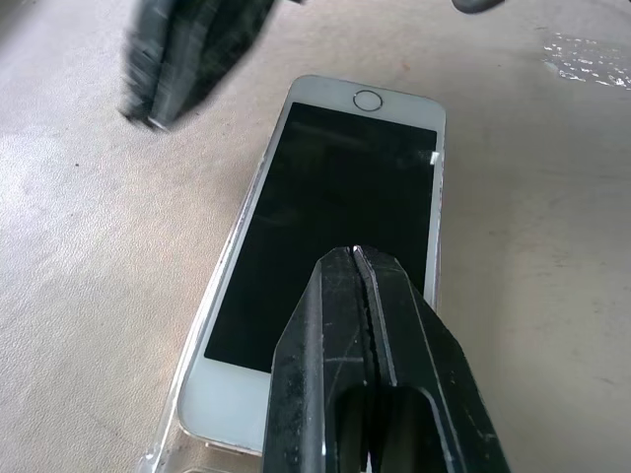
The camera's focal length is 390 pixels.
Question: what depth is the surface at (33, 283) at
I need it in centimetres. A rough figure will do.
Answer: 11

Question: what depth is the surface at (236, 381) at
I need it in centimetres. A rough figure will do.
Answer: 8

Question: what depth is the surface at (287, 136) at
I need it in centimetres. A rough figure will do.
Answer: 11

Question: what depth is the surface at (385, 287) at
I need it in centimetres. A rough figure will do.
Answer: 7

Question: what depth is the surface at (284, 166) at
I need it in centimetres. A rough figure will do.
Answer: 12

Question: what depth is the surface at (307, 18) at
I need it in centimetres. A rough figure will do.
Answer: 19

